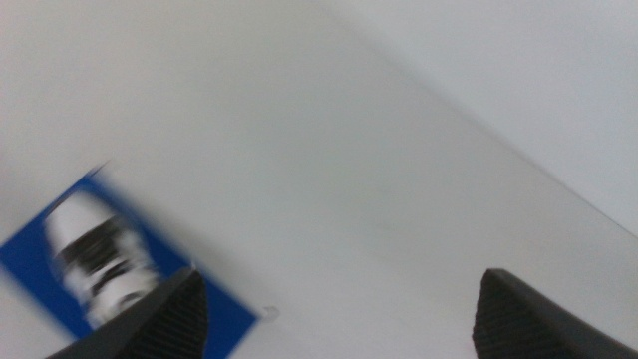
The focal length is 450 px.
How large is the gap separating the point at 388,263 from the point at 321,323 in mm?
81

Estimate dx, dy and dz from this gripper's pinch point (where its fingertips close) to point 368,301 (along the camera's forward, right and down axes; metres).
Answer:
(0.265, 0.040, 0.070)

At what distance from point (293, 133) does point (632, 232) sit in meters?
0.36

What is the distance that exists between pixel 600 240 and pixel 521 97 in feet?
0.54

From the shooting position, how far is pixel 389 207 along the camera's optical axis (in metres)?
0.43

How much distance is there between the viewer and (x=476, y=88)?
46.1 cm

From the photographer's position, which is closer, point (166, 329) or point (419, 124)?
point (166, 329)

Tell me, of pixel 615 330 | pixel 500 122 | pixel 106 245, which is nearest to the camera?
pixel 106 245

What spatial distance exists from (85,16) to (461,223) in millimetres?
434

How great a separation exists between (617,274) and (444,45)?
278 millimetres

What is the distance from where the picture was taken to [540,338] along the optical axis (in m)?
0.09

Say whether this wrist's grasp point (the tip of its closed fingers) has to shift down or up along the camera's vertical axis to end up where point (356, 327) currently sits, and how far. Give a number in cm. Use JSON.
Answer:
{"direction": "down", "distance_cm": 8.8}

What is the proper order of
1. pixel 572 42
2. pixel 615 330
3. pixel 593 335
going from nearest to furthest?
pixel 593 335 < pixel 572 42 < pixel 615 330

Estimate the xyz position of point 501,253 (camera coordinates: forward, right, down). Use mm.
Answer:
(424, 178, 68)

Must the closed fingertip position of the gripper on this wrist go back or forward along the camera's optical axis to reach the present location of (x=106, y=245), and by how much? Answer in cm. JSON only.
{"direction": "forward", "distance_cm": 20.7}

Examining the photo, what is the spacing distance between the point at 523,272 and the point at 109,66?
0.44 m

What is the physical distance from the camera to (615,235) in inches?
17.83

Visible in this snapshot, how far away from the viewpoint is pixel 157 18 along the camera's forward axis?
0.48 meters

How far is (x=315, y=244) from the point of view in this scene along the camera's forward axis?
0.40 metres

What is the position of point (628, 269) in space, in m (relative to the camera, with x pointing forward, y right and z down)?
(0.439, 0.308, 0.086)

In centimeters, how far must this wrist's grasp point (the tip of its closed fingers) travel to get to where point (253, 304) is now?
26.4

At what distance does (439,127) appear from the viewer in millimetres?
475

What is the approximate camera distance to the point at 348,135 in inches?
17.89

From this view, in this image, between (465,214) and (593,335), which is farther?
(465,214)

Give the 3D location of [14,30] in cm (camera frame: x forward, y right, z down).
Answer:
(44.8, -29.6, -15.0)

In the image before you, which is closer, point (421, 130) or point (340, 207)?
point (340, 207)

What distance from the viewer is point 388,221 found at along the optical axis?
41.9 cm
